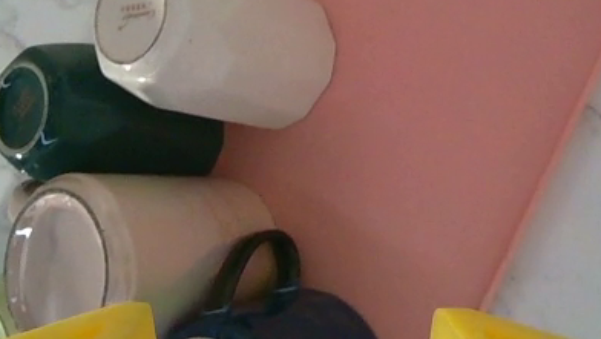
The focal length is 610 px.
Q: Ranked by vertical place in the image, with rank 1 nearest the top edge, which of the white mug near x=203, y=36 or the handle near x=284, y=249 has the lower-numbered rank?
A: the white mug
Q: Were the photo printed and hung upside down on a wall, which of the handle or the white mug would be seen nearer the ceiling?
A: the handle
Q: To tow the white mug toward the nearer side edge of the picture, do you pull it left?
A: yes
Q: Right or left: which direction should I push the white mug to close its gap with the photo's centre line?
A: right
